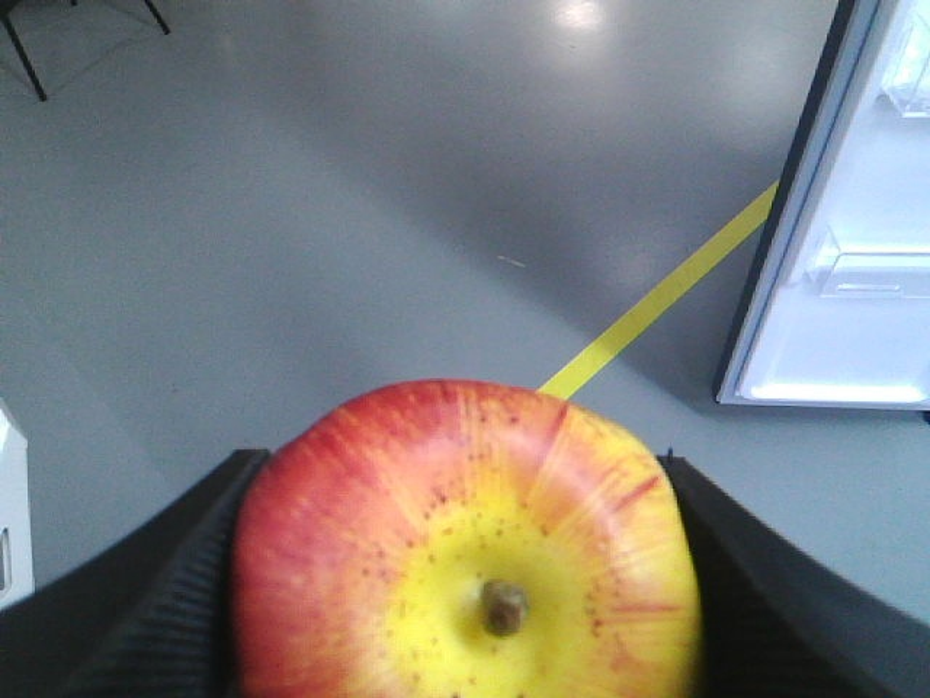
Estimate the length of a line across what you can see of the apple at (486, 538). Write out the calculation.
True span: about 6.0 cm
Edge pixels: (236, 538), (685, 538)
Span in the image = 685 - 236 = 449 px
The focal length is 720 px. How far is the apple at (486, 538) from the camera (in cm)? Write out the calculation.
Depth = focal length * true span / span in the image = 720 * 6.0 / 449 = 9.6 cm
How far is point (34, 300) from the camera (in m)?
1.616
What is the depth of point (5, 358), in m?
1.508
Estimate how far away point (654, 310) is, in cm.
146.5
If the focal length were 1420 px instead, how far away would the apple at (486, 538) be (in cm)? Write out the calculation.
Depth = focal length * true span / span in the image = 1420 * 6.0 / 449 = 19.0 cm
